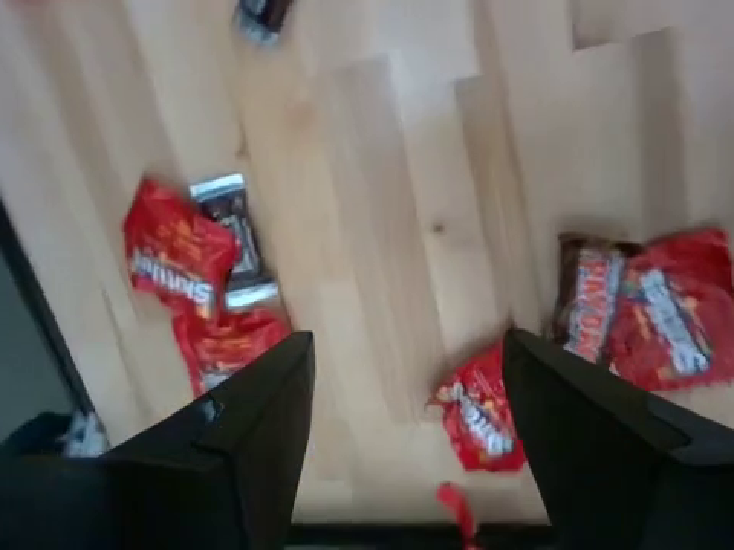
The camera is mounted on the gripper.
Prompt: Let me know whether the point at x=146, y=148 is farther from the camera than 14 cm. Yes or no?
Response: yes

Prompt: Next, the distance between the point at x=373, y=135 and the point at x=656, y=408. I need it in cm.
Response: Somewhere around 21.7 cm.

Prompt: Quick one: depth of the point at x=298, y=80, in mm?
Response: Roughly 263 mm from the viewpoint.

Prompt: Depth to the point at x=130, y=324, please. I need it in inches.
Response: Approximately 13.5 in.

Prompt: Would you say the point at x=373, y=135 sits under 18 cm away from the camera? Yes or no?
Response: no

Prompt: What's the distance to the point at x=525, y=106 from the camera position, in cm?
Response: About 24.2 cm from the camera.

